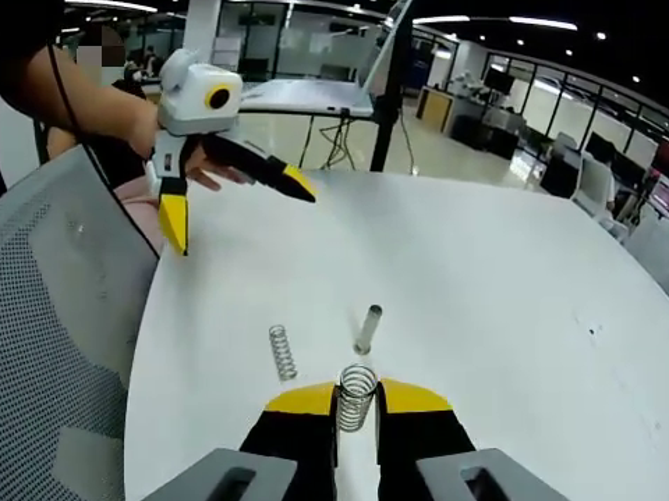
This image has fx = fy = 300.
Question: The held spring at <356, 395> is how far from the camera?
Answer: Around 114 mm.

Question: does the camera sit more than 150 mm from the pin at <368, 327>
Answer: yes

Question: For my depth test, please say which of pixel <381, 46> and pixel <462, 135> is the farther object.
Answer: Pixel <462, 135>.

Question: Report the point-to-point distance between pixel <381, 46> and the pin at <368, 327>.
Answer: 460 mm

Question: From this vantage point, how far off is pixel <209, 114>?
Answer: Its depth is about 242 mm.

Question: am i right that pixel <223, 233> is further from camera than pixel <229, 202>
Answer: no

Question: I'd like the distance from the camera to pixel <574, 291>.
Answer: Pixel <574, 291> sits about 396 mm away.

